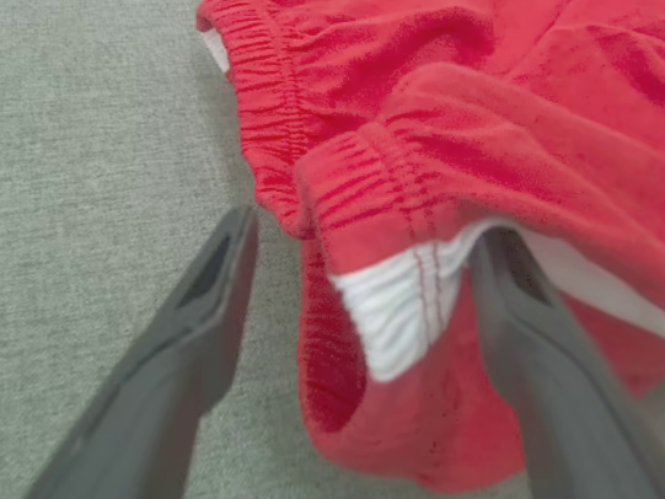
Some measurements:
<question>When you look at this photo, can you tell me which of the two, the spot at 529,63 or the spot at 212,446, is positioned farther away from the camera that took it?</question>
<answer>the spot at 529,63</answer>
<question>How far off is the spot at 615,46 from whoever took this picture (cm)?</question>
<answer>23.0 centimeters</answer>
<question>how far away is the spot at 7,462 from the camera in this shot
Report lengths in cm.</question>
<answer>13.7 centimeters</answer>
<question>Which one's further back, the spot at 585,10 or the spot at 106,457?</question>
<answer>the spot at 585,10</answer>
